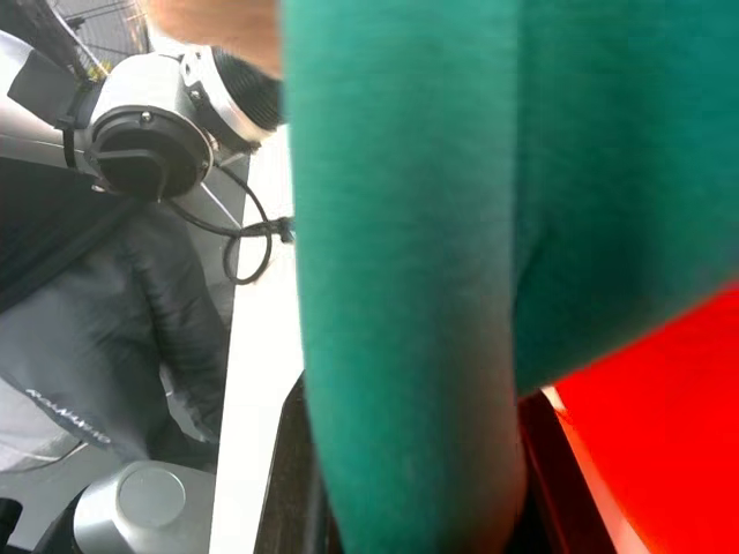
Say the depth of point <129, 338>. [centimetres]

72

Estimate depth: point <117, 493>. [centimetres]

36

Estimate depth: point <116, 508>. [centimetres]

36

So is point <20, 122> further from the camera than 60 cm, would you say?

nope

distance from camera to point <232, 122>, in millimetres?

255

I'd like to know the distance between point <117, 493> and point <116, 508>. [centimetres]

1

